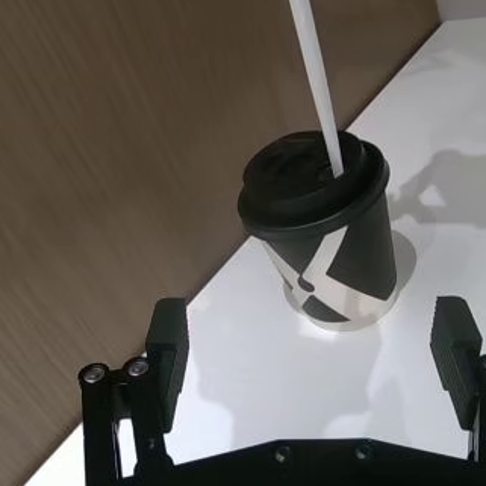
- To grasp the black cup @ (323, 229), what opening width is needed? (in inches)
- Around 3.2 in across.
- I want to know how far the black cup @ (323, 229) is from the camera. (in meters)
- The depth is 0.316 m.
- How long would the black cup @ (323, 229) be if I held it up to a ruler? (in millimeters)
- I'd say 122 mm.
